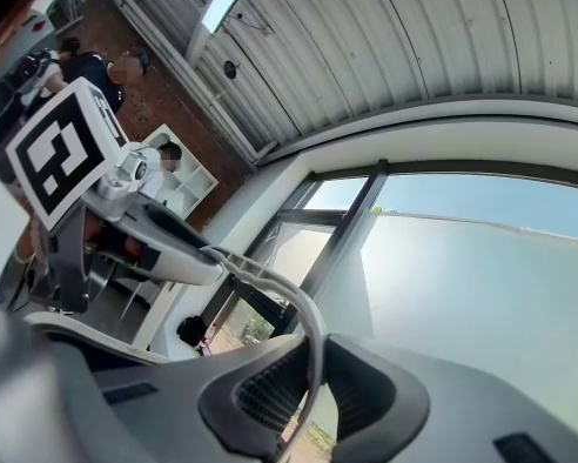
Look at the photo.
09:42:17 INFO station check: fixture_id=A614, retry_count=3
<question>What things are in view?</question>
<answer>People, a white cubby shelf, a black-and-white square marker, large windows, a brick wall, a corrugated ceiling and gripper parts.</answer>
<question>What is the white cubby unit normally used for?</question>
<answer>Storing or displaying items</answer>
<question>What's the length of the vector from the point at (307,313) to the spot at (363,264)?</question>
<answer>957 mm</answer>
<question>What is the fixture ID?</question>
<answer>A614</answer>
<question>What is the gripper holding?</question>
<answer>Nothing that can be seen</answer>
